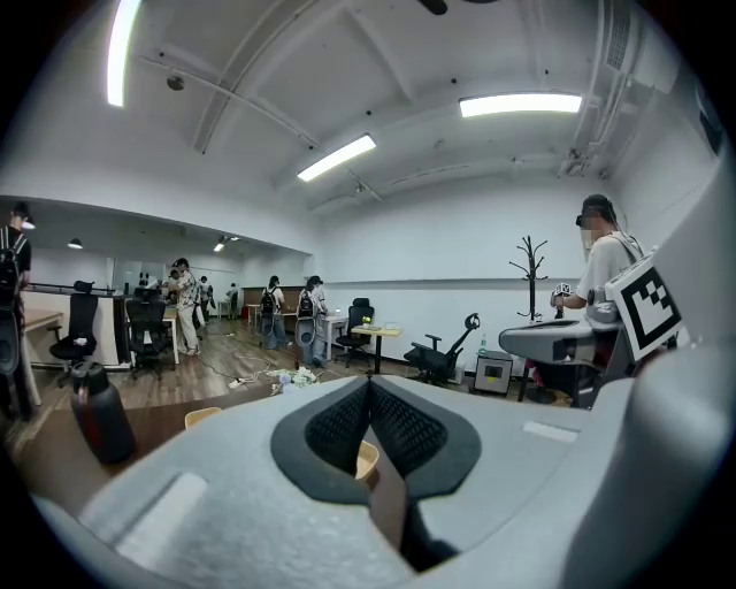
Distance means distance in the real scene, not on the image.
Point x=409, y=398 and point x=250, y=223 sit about 10.8 feet from each other.
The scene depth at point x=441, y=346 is 7.8 feet.
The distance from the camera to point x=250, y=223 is 8.0 feet.
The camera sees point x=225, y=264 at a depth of 15.8 feet.
